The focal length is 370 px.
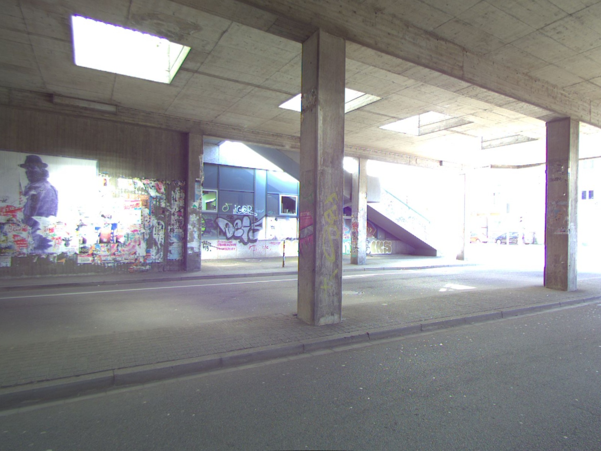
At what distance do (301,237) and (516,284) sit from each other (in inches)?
261

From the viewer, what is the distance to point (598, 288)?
8.60m

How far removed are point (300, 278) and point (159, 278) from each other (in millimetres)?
6862

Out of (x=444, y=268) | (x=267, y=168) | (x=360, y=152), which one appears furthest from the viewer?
(x=267, y=168)

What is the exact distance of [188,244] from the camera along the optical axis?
1236cm

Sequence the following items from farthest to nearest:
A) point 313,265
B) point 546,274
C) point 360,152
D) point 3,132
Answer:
point 360,152 → point 3,132 → point 546,274 → point 313,265

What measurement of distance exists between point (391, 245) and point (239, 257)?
9.56 m

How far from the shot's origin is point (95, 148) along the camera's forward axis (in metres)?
11.3

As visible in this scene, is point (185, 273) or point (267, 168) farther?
point (267, 168)

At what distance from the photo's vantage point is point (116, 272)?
36.9 feet

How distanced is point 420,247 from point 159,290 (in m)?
16.6

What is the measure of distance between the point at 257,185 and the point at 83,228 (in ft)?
26.1

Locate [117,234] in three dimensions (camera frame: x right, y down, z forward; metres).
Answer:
(-5.61, 0.27, 11.55)

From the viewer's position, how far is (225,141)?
16.6 meters

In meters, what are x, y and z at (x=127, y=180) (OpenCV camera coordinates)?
(-5.34, -1.34, 11.70)

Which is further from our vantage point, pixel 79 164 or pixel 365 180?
pixel 365 180

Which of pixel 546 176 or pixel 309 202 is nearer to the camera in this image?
pixel 309 202

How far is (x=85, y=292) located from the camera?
27.4ft

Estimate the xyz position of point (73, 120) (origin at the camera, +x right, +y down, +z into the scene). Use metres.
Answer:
(-6.59, -2.94, 11.02)

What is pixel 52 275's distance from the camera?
34.3ft

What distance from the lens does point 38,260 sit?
10.6m

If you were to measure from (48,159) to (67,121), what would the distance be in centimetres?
118

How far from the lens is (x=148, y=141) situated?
1198cm
